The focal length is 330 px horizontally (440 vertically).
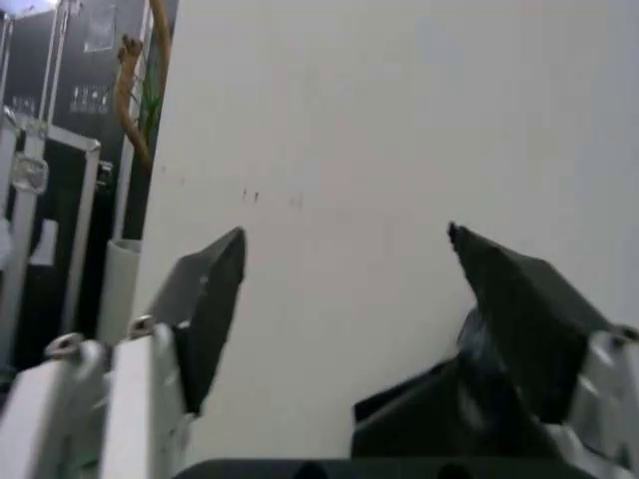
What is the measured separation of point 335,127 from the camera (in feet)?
1.847

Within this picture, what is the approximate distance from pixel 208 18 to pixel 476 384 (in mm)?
754

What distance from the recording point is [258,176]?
635mm

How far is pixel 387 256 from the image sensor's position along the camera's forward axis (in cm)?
50.1

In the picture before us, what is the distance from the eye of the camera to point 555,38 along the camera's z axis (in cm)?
41.6

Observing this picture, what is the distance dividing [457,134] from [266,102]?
1.183 feet

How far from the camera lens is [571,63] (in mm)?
406

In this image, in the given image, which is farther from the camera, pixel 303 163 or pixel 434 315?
pixel 303 163

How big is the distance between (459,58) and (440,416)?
0.381m

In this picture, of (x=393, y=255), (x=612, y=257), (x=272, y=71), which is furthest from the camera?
(x=272, y=71)

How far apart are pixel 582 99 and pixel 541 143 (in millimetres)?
57

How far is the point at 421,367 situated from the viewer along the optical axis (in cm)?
46.3

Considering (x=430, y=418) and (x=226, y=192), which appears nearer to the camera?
(x=430, y=418)

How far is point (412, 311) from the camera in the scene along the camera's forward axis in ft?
1.561

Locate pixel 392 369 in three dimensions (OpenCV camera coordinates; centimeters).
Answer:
(11.6, 14.1, 48.3)

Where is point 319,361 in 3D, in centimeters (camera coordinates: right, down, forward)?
(0.6, 14.7, 54.1)

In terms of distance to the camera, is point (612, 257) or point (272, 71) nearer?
point (612, 257)

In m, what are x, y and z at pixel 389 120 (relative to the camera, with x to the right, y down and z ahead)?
(0.119, -0.148, 0.517)

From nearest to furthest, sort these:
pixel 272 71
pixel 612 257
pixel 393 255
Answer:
pixel 612 257, pixel 393 255, pixel 272 71

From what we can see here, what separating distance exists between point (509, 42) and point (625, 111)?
149mm

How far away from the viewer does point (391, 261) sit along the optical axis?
0.498 metres

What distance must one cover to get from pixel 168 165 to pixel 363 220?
49.7 centimetres

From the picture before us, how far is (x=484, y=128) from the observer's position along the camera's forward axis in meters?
0.449
